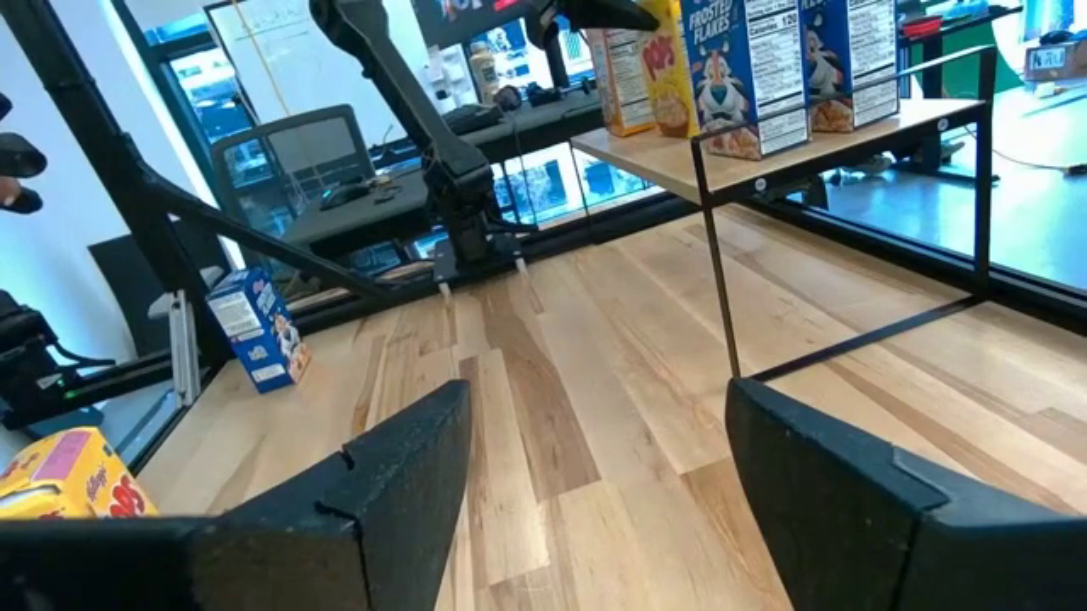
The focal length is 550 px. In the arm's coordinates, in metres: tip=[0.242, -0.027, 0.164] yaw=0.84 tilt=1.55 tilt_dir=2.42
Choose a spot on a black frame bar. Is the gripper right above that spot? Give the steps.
Black frame bar: pixel (975, 116)
Spot straight below the gripper: below the picture
Offset right in the picture: about 0.262 m
Offset up in the picture: about 0.279 m
Picture right, in the arm's axes = (cos(yaw), sin(yaw)) = (cos(0.84), sin(0.84)) = (0.667, 0.745)
Picture up, in the arm's axes = (-sin(yaw), cos(yaw)) = (-0.745, 0.667)
Move = offset right * picture right + offset up * picture up = 0.262 * (0.667, 0.745) + 0.279 * (-0.745, 0.667) = (-0.033, 0.381) m
Target = tip + move = (0.242, -0.027) + (-0.033, 0.381) = (0.209, 0.354) m
Distance to move = sqrt((-0.033)^2 + 0.381^2) = 0.382 m
Lined up (within 0.02 m)? 0.382 >= 0.02, so no
